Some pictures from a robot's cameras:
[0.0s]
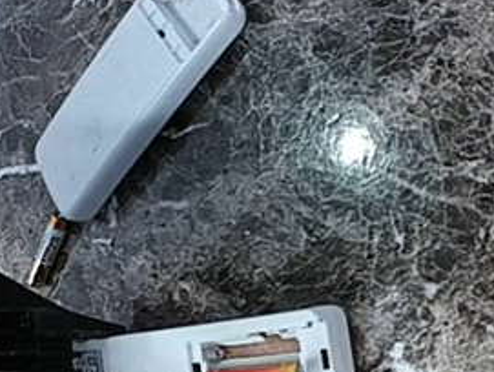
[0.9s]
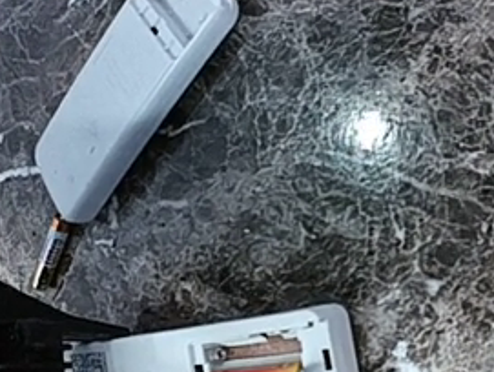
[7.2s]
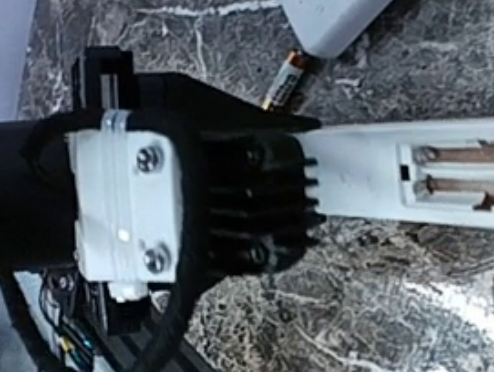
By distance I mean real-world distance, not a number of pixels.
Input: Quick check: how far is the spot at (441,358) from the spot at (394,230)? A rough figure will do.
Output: 56 millimeters
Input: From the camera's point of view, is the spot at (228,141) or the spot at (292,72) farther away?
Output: The spot at (292,72)
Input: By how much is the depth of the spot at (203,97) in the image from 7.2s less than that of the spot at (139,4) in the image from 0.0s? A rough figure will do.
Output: 60 millimeters
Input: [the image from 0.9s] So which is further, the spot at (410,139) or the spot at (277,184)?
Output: The spot at (277,184)
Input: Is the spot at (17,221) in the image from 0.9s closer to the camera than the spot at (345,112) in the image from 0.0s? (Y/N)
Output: N
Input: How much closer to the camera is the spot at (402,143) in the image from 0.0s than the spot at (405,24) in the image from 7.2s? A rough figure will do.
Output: 35 millimeters
